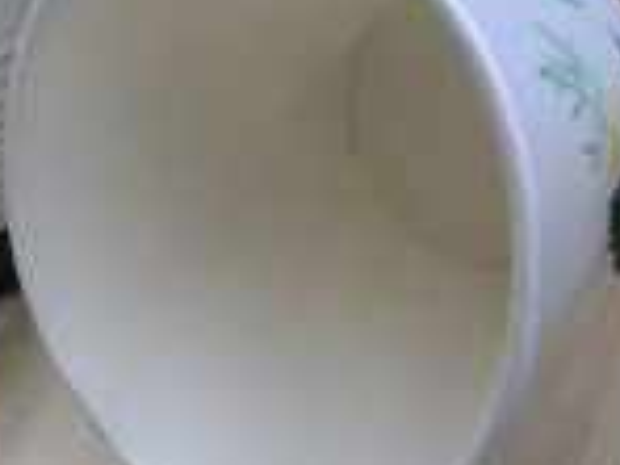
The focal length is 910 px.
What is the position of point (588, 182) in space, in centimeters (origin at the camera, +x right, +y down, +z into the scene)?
(3.1, -0.5, 10.7)

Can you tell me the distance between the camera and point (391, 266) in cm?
16.2

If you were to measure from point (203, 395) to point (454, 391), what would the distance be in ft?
0.117

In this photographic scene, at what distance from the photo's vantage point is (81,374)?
117 millimetres

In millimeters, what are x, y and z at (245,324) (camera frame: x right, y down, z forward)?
(-10, 14, 138)

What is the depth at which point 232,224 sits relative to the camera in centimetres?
14.3

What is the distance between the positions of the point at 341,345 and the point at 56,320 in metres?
0.047

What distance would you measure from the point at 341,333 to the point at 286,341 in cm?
1.0

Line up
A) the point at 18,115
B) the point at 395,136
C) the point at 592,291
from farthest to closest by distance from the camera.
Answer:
1. the point at 592,291
2. the point at 395,136
3. the point at 18,115

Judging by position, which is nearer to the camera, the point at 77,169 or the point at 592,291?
the point at 77,169

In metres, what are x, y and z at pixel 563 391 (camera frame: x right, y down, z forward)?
(0.067, 0.043, 0.247)

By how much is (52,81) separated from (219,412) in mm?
50

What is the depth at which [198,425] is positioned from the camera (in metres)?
0.123

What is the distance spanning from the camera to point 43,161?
0.113 meters

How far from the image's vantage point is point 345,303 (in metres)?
0.151

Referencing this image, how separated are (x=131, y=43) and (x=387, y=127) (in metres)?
0.061

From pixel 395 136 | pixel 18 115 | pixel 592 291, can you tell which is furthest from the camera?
pixel 592 291

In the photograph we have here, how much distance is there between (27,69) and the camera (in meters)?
0.105

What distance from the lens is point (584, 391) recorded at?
0.817ft

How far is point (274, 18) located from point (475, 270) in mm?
59

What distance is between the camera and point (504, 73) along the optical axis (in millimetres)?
82

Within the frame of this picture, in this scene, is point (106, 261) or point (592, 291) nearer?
point (106, 261)
